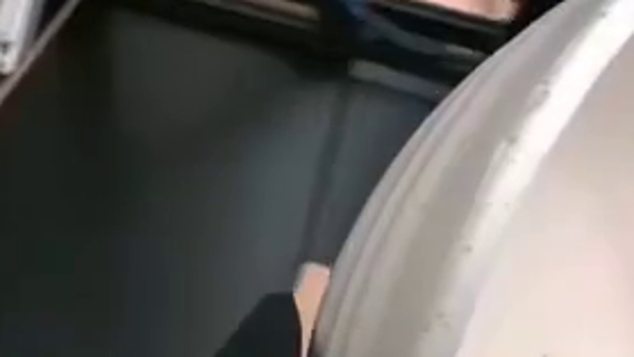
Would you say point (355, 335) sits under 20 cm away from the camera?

Yes

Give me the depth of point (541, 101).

About 7.5 cm

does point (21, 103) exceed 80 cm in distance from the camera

No

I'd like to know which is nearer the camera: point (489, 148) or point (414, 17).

Point (489, 148)

